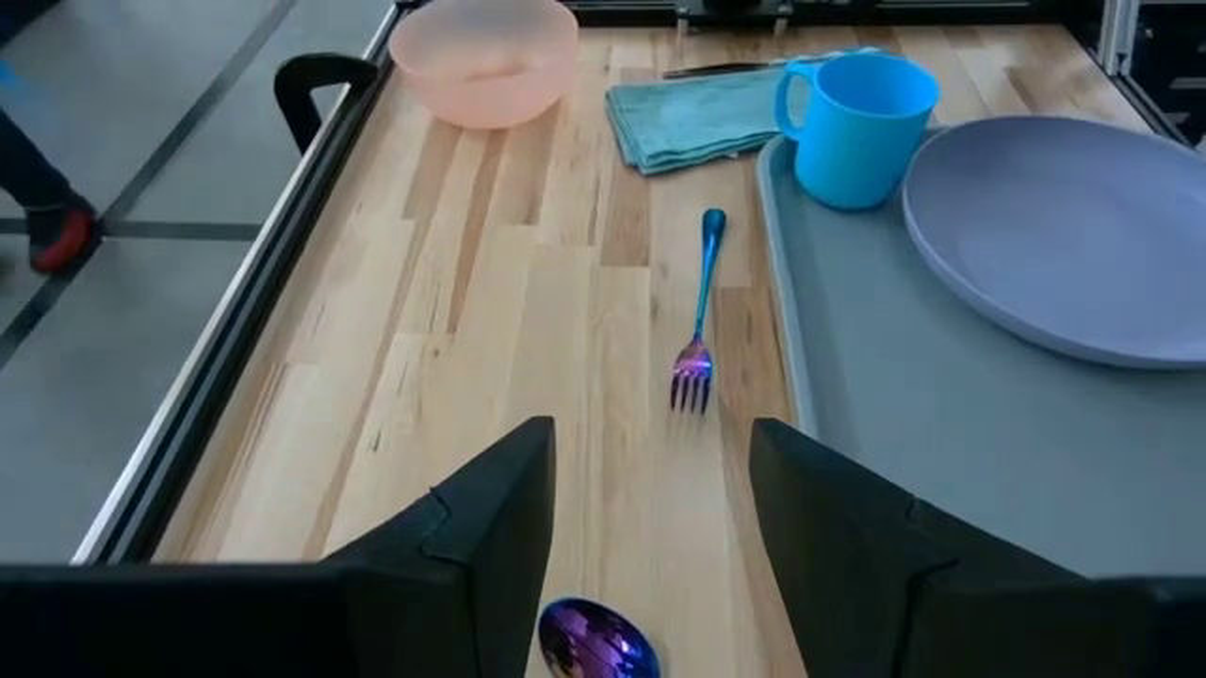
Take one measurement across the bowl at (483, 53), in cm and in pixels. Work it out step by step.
Real size ≈ 16.2 cm
Edges: (398, 64), (573, 64)
Apparent size = 573 - 398 = 175 px
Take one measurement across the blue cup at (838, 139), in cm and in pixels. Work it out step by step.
Real size ≈ 11.3 cm
Edges: (814, 197), (874, 53)
Apparent size = √((874 - 814)² + (197 - 53)²) = 156 px
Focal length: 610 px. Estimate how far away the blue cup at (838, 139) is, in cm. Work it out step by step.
Distance = focal length × real size / apparent size = 610 × 11.3 / 156 = 44.2 cm
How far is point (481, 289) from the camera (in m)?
0.451
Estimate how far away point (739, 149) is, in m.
0.541
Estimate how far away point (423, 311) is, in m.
0.439
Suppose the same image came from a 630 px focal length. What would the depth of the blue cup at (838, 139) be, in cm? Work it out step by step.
Distance = focal length × real size / apparent size = 630 × 11.3 / 156 = 45.6 cm
